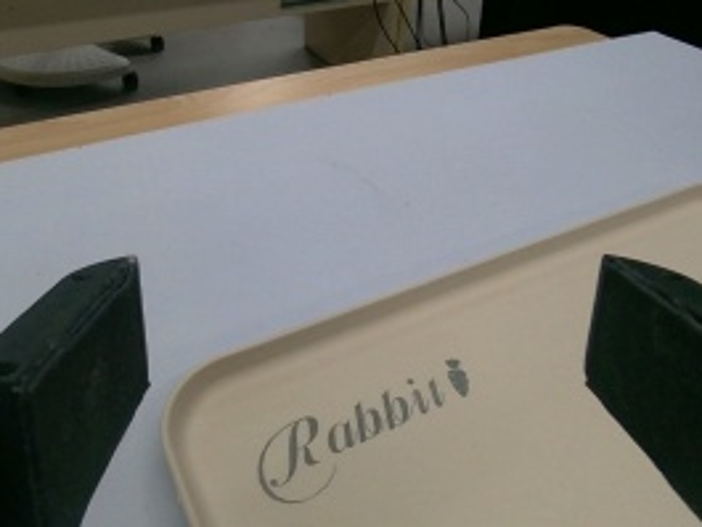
The depth of the surface at <9, 11> is 1.145 meters.
The depth of the surface at <94, 462> is 0.076 meters.
The distance from the surface at <417, 472> to the surface at <327, 247> is 0.141 meters.
Weighing the surface at <417, 472> against the surface at <194, 221> for camera distance, the nearer is the surface at <417, 472>.
When the surface at <393, 324> and the surface at <327, 247> are compared by camera distance, the farther is the surface at <327, 247>.
The camera is separated from the surface at <544, 91> by 0.506 meters.
Measured point to point, the surface at <94, 462> and the surface at <393, 324> are 0.213 meters apart.
Measured point to point, the surface at <544, 91> and the surface at <194, 221> are 0.333 meters apart.
